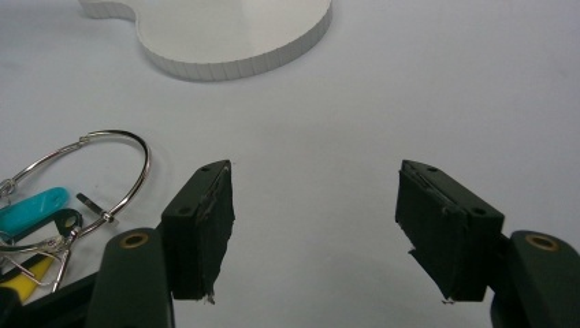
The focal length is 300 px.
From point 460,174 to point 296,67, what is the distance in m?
0.130

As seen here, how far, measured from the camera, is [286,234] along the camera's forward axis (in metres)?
0.150

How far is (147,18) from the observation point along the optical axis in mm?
257

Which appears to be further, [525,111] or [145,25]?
[145,25]

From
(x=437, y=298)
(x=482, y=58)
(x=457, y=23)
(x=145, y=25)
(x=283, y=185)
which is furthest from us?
(x=145, y=25)

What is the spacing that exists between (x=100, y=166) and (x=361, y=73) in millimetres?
184

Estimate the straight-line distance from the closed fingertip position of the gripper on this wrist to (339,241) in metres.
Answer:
0.048

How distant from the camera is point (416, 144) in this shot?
17.2 centimetres

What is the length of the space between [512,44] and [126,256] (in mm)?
264

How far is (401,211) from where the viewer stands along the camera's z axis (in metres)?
0.098

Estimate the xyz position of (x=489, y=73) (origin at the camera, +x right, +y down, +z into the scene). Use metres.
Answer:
(0.133, -0.060, 0.197)

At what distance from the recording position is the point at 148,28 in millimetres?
249

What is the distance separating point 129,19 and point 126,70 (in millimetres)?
78

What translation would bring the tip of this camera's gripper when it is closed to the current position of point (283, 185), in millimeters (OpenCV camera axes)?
(-12, 5, 54)

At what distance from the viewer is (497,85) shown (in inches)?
7.49

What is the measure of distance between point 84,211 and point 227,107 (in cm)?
10.6

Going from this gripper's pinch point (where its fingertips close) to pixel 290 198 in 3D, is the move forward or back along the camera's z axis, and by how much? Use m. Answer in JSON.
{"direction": "forward", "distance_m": 0.049}

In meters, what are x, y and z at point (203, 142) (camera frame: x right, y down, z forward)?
(-0.055, -0.013, 0.189)

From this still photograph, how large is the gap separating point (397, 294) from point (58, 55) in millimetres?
324

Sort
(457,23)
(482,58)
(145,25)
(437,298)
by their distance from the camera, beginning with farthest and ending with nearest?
(145,25) → (457,23) → (482,58) → (437,298)

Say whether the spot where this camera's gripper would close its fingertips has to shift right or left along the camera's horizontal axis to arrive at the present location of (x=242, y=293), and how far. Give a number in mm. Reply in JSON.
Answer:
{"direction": "left", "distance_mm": 30}

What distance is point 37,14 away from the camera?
0.307 m

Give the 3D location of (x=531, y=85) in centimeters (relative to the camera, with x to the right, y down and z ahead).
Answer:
(15.4, -5.0, 18.8)

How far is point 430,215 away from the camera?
8.1cm

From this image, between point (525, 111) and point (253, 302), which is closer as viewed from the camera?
point (253, 302)

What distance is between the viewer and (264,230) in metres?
0.152

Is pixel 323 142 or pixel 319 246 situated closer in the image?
pixel 319 246
